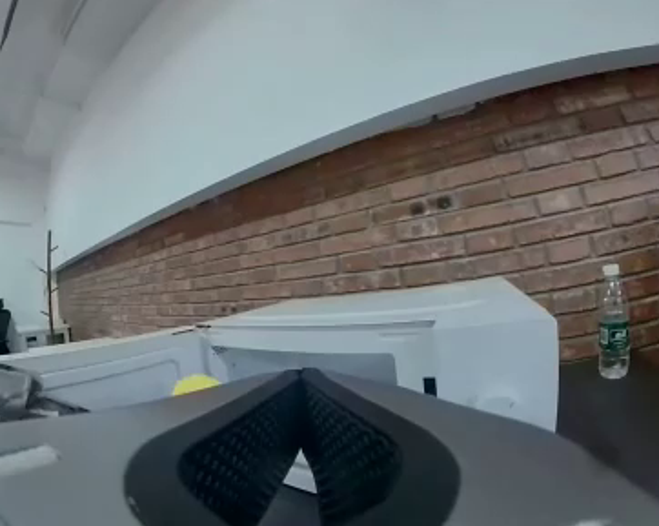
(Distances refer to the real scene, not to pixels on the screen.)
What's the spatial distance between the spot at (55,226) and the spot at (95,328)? about 147.0 cm
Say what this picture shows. A gripper is in front of an open white microwave, with a brick wall behind it and a plastic bottle to the right.
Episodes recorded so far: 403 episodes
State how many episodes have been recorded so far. So far, 403 episodes have been recorded.
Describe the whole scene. A dark gripper with textured fingers points toward a white microwave with its door open, and something yellow is visible near the door. A clear plastic bottle with a green label stands to the right on a dark surface. Behind them is a brick wall with a white section above it.
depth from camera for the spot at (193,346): about 37.6 cm
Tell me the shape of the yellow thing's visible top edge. Its visible top edge is rounded.
